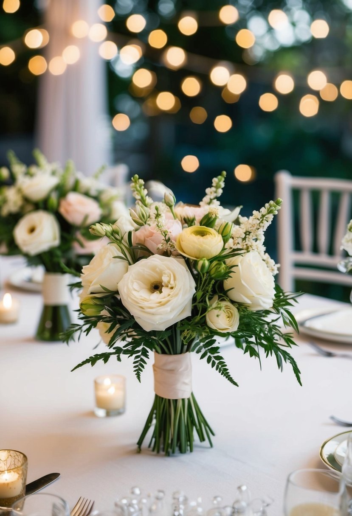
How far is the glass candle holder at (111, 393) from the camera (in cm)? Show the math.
Edges: (109, 375), (109, 416)
Real size parallel to the image plane: about 7.3 cm
Size in pixels = 416 - 375 = 41 px
Focal length: about 570 px
Depth = focal length * real size / size in pixels = 570 * 7.3 / 41 = 101.5 cm
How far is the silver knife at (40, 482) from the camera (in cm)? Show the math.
Edges: (25, 491), (60, 474)
Real size parallel to the image plane: about 5.5 cm
Size in pixels = sqrt((60 - 25)^2 + (491 - 474)^2) = 39 px
Depth = focal length * real size / size in pixels = 570 * 5.5 / 39 = 80.4 cm
